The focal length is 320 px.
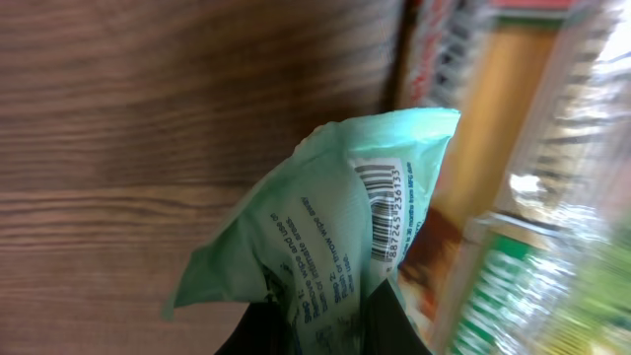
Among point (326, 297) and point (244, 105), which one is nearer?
point (326, 297)

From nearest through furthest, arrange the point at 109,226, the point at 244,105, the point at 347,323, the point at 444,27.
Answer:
the point at 347,323
the point at 444,27
the point at 244,105
the point at 109,226

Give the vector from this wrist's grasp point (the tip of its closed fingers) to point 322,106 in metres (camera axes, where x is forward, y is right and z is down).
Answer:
(0.037, 0.003, -0.063)

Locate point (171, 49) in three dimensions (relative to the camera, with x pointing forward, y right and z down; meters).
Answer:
(0.129, -0.059, -0.052)

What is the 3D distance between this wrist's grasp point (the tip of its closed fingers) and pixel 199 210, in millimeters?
90

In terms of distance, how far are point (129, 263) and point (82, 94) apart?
97 mm

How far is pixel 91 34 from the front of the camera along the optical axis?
0.425 feet

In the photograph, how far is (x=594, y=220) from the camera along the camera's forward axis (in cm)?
13.1

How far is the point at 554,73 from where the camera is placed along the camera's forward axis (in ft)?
0.376

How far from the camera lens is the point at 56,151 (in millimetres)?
155

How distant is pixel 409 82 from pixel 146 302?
0.644 ft

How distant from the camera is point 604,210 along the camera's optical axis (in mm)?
130

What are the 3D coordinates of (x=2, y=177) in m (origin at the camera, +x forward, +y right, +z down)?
(0.166, -0.164, 0.000)

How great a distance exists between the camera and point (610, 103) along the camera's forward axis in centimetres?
11.8

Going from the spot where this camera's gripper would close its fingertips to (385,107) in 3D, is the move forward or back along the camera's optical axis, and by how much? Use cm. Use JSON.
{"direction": "forward", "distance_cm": 3.5}

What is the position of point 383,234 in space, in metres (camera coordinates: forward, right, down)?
(0.076, 0.016, 0.013)

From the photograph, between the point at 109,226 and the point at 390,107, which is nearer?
the point at 390,107

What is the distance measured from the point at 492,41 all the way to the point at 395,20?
0.035 meters

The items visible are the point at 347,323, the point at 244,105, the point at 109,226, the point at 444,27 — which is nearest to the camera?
the point at 347,323

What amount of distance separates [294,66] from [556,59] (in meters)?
0.095

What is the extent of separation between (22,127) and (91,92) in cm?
4.5

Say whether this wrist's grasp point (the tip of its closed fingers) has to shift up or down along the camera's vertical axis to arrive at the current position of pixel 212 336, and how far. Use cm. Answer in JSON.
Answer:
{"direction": "down", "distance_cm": 6.9}

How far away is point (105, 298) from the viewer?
0.655 feet

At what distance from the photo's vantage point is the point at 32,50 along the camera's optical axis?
0.135 meters

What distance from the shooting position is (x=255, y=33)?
0.405 feet
